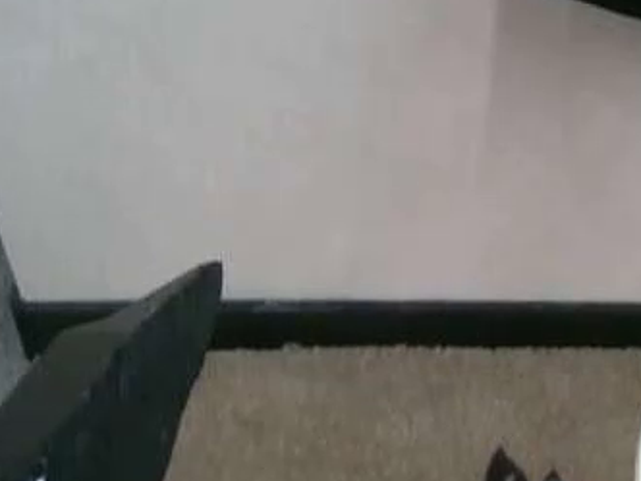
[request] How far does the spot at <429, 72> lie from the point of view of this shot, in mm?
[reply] 541 mm.
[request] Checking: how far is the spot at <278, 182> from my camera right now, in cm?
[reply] 60.1 cm.
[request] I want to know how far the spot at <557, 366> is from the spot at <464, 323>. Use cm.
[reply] 12.0 cm.
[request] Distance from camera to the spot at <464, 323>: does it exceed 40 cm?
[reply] Yes.
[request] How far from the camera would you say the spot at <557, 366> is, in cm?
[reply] 69.6 cm.
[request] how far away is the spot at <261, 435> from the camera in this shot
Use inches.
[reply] 25.3 in.
